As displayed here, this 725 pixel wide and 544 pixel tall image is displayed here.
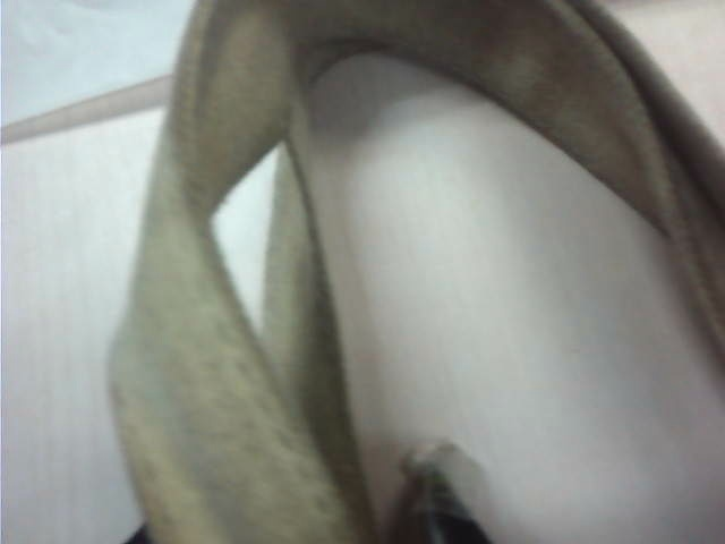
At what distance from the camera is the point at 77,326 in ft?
0.407

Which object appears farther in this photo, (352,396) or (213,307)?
(352,396)

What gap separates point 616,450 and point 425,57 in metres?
0.093

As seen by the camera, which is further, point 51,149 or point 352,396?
point 51,149

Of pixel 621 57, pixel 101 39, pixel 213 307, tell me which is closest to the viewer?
pixel 213 307

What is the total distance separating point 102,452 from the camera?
0.388 ft

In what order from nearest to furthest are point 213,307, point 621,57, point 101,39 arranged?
point 213,307 → point 621,57 → point 101,39

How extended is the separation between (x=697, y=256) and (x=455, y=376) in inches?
2.11

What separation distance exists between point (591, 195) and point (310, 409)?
75 mm

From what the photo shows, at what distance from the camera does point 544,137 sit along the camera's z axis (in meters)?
0.115

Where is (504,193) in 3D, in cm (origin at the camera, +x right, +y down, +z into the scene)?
(3.0, -1.7, 11.4)

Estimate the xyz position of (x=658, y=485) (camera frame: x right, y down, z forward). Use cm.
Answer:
(5.6, 4.2, 10.0)

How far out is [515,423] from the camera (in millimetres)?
106

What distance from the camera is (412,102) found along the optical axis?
121 millimetres

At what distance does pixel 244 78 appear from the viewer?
0.099 m

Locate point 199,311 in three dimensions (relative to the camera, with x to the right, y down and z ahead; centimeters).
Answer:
(-2.5, 0.6, 7.6)

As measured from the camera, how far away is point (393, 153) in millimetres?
120

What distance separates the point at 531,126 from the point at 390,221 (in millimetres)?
38

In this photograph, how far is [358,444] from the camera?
10.9 cm

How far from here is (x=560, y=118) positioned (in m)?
0.110

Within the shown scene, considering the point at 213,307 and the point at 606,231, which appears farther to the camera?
the point at 606,231

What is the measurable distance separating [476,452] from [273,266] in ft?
0.195
